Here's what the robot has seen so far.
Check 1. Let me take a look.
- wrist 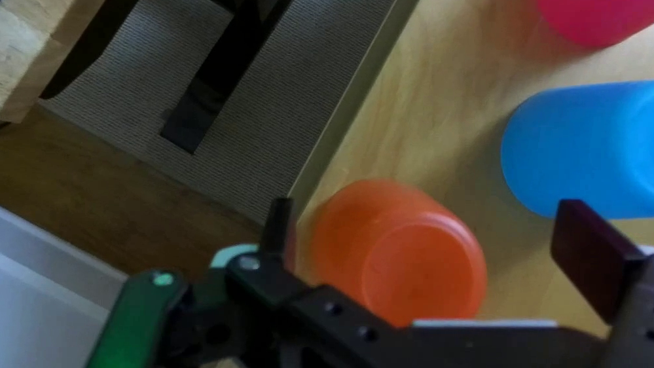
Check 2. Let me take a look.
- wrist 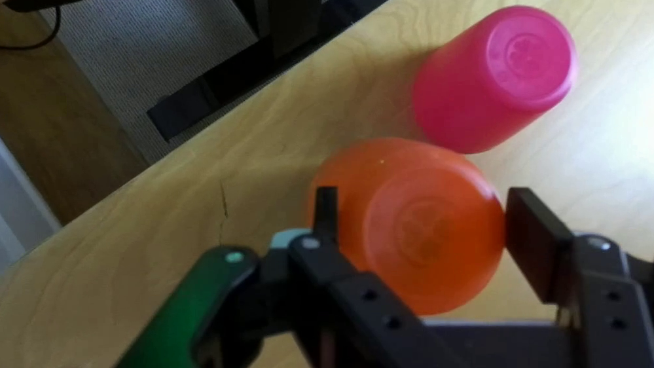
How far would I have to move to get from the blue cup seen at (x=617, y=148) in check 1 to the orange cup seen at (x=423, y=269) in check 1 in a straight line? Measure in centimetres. 9.3
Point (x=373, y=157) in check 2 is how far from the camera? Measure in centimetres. 17.6
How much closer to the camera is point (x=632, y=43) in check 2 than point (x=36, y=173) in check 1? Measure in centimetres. 68.0
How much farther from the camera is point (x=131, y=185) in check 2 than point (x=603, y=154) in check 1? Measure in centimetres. 10.1
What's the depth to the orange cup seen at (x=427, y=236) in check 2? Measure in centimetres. 15.9
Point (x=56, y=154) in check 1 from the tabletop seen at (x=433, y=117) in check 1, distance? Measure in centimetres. 97.1
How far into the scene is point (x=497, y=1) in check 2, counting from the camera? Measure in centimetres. 32.6
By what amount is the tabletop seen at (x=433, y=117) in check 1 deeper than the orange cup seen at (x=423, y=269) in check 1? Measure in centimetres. 8.7
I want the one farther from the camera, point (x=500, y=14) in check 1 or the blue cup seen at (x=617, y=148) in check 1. point (x=500, y=14) in check 1
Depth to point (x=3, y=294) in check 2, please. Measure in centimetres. 28.8
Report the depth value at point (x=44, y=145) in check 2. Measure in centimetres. 105.9
